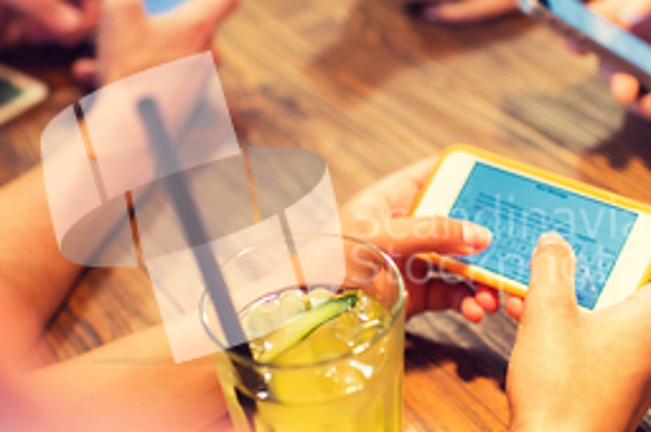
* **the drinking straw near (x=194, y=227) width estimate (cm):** 0.8
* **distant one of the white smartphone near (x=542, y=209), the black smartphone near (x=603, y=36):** black smartphone
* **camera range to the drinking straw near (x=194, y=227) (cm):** 37.1
